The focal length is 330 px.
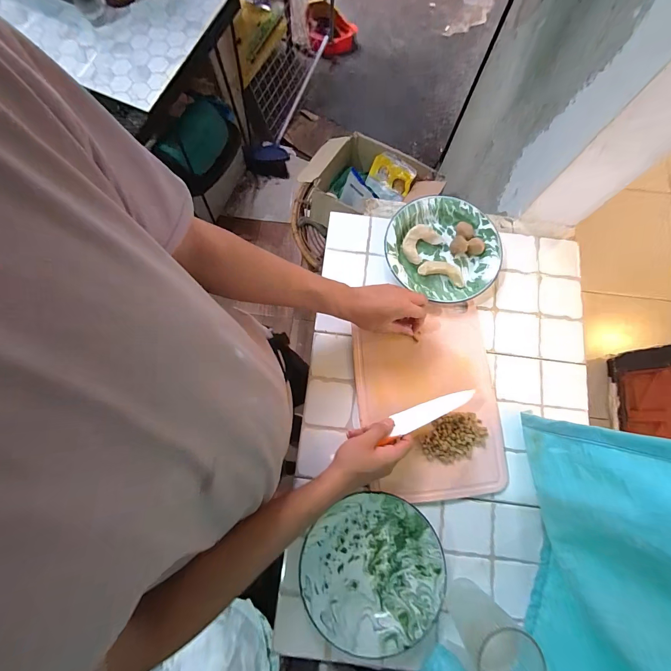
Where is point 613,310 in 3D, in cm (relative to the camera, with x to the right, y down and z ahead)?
(134.4, -12.0, 158.2)

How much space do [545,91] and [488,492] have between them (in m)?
0.732

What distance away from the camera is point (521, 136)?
27.09 inches

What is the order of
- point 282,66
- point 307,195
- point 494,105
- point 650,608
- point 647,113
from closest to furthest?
1. point 650,608
2. point 647,113
3. point 494,105
4. point 307,195
5. point 282,66

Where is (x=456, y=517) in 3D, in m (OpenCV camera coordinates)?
(0.199, 0.299, 0.538)

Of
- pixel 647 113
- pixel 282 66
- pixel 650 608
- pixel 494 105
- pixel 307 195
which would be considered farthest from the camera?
pixel 282 66

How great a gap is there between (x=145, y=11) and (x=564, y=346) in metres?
1.414

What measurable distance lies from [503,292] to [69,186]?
0.642m

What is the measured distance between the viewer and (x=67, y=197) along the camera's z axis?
0.557 feet

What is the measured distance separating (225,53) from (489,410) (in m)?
1.623

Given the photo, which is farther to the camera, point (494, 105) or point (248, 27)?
point (248, 27)

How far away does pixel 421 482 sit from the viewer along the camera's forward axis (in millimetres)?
543

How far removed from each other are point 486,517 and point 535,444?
0.516 ft

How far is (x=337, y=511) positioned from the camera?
50.7 centimetres

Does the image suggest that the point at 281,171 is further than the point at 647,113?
Yes

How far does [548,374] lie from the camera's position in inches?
23.23

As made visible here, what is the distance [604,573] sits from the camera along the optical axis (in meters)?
0.347

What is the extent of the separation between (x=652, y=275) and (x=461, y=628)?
6.668ft

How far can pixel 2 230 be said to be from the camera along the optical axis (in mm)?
147

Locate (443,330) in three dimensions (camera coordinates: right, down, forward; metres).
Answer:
(0.198, -0.009, 0.598)

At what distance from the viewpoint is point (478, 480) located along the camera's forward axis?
54.0 centimetres

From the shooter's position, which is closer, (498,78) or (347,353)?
(347,353)

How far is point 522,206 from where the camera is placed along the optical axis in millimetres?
641
